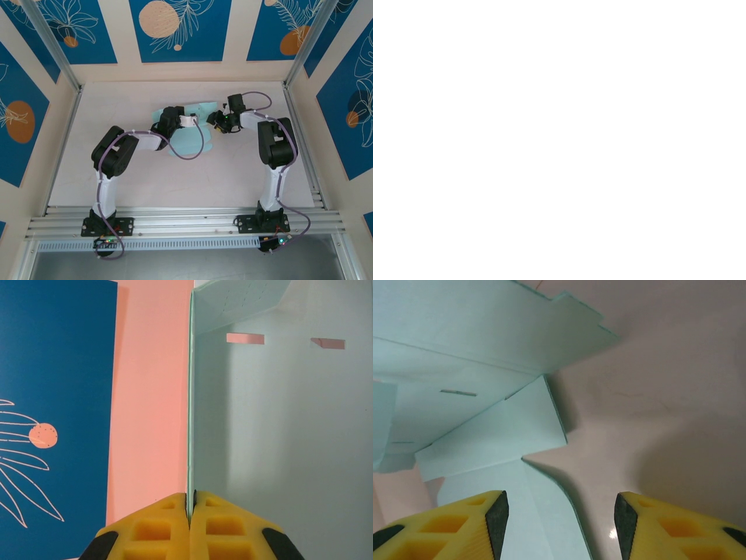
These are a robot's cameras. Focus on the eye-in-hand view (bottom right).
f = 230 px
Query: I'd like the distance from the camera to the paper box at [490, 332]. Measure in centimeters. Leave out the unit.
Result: 7.3
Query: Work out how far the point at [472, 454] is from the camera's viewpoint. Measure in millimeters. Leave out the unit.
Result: 191
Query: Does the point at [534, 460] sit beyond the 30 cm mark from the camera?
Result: No.
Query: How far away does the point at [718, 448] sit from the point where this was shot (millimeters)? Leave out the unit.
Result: 74
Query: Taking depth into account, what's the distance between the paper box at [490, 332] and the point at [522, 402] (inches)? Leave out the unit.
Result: 2.5
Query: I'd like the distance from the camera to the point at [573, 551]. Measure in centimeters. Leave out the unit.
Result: 13.1
